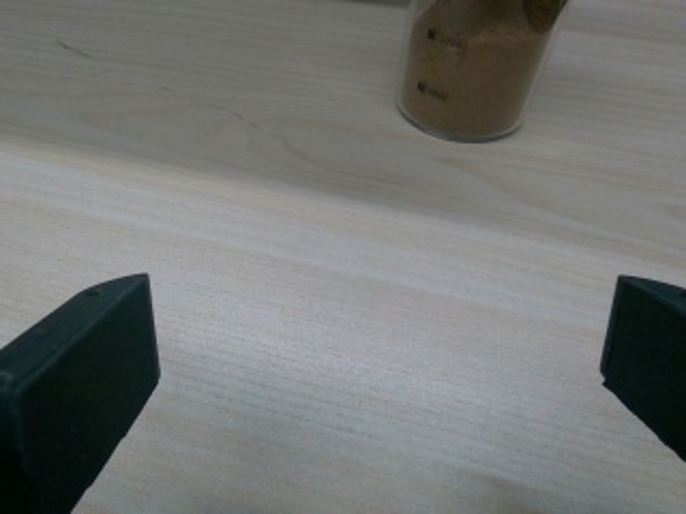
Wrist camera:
Question: Distance of the spot at (624, 58) from the lens? Tell me briefly.
Answer: The depth is 11 inches.

Question: If you measured straight from the spot at (86, 54) to the spot at (13, 223) with a ruler, what would you get? Tell me briefly.
Answer: Straight line: 5 inches.

Question: Tell me how far into the scene the spot at (451, 106) sits, measured from the camera. Tell me briefly.
Answer: 8 inches.

Question: I want the one farther from the camera, the spot at (294, 43) or the spot at (13, 223). Tell me briefly.
Answer: That would be the spot at (294, 43).

